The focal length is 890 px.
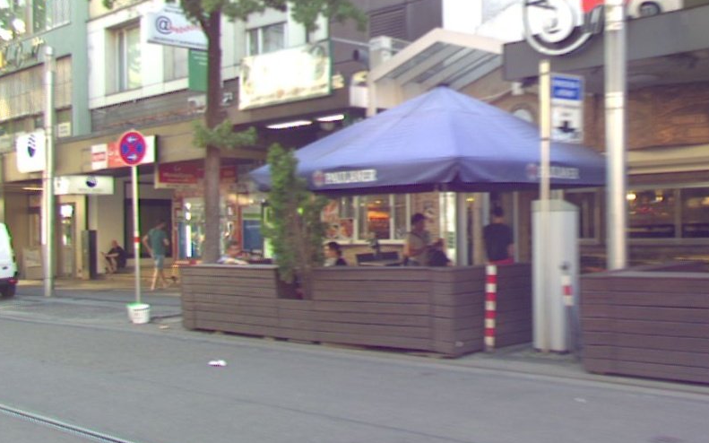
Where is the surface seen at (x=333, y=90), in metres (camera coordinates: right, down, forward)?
(-0.32, -2.22, 15.79)

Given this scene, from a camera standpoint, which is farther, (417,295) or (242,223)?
(242,223)

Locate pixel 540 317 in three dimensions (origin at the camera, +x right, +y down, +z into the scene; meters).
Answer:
(2.09, 1.05, 9.89)

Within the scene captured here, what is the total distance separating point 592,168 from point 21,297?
55.6 ft

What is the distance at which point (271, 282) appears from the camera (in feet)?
41.1

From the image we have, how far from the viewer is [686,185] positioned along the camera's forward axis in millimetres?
13190

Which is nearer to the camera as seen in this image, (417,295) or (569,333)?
(569,333)

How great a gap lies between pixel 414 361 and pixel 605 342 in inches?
91.9

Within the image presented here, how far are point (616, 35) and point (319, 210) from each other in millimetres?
4421

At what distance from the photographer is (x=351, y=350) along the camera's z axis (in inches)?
441

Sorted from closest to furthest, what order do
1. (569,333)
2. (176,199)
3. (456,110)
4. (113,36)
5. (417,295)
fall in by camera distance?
(569,333) < (417,295) < (456,110) < (176,199) < (113,36)

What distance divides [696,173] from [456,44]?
14.7ft

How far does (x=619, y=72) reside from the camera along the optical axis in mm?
12145

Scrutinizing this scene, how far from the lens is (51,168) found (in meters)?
23.2

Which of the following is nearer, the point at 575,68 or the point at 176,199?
the point at 575,68

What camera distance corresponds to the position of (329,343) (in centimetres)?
1163

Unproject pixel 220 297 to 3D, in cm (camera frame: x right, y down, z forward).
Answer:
(-189, 107, 1347)

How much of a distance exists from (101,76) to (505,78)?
15856mm

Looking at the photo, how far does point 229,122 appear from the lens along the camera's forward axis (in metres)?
15.4

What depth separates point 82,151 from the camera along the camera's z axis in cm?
2347

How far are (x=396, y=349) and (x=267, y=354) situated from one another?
1.60 metres

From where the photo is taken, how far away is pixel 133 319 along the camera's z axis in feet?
51.6

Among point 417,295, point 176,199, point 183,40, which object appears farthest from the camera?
point 176,199
